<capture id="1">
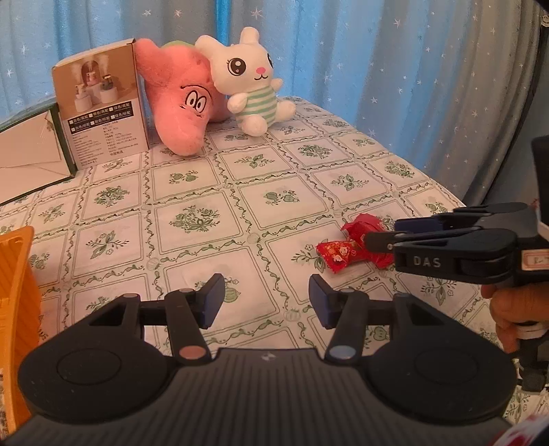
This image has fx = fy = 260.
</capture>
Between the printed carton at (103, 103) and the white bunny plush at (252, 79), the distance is 23.3 cm.
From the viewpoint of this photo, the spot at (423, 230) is 20.3 cm away.
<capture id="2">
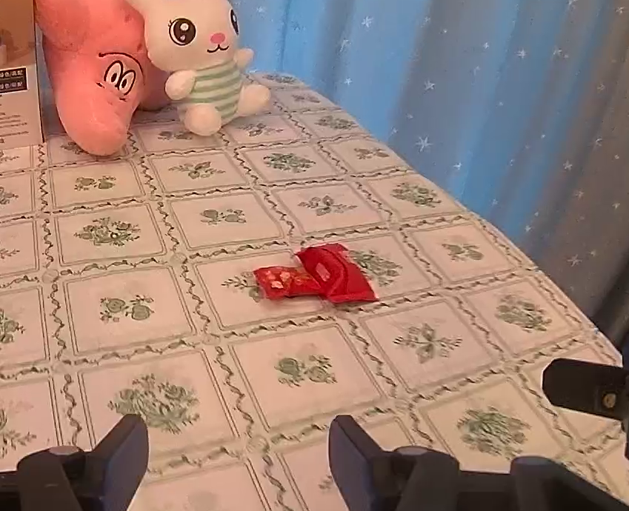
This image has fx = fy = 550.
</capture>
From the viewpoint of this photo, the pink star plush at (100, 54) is 53.2 cm away.
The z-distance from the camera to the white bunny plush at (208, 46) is 55.1 cm.
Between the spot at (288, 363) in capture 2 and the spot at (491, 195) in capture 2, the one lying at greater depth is the spot at (491, 195) in capture 2.
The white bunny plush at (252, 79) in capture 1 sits 35.4 cm from the camera.
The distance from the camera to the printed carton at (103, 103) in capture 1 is 29.6 cm.
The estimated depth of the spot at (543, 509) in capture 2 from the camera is 7.5 cm.
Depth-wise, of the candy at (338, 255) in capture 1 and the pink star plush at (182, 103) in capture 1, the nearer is the candy.
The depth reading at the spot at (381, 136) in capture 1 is 75.2 cm.
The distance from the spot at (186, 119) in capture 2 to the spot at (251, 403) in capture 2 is 36.1 cm.
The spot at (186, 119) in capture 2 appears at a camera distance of 57.6 cm.
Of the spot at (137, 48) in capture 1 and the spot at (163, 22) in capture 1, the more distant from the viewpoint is the spot at (163, 22) in capture 1.
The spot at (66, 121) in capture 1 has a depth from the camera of 28.0 cm.
